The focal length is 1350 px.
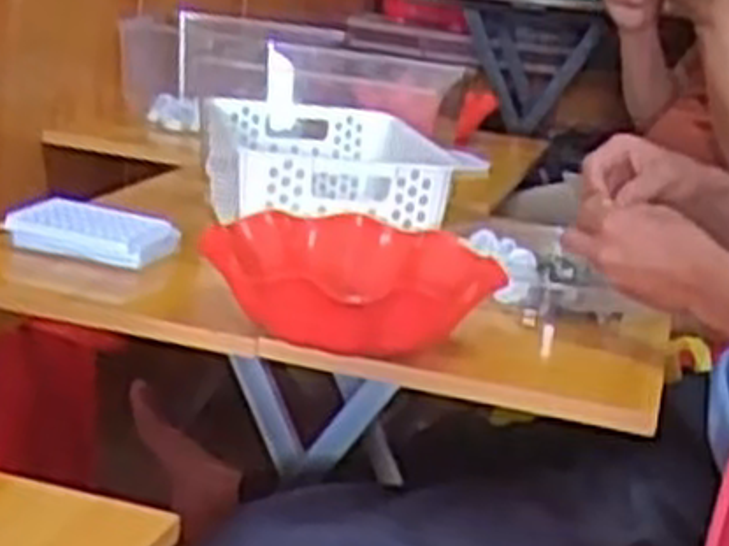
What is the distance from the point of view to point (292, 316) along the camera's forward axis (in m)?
0.992

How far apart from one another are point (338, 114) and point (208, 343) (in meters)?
0.490

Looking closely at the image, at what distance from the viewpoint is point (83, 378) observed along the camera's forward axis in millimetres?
1636

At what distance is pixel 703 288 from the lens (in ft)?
3.434

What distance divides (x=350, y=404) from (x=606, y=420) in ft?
0.965

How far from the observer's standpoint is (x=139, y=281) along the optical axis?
117.7cm

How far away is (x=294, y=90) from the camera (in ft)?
4.898

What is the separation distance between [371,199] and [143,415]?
2.457 feet

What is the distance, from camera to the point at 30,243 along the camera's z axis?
1183mm

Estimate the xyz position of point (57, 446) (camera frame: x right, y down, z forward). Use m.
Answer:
(-0.390, 0.221, 1.704)

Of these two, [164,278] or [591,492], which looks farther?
[164,278]

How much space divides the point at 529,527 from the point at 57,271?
0.465 metres

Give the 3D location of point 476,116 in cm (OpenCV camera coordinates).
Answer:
(17.9, -24.9, 214.5)

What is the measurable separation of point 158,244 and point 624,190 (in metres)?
0.419

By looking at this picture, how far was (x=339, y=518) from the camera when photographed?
1052 mm

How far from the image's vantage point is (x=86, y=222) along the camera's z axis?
1.208 meters

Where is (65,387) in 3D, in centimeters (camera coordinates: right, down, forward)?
(-36.3, 13.9, 163.1)

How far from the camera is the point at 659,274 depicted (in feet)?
3.483

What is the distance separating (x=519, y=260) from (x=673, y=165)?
0.537 ft
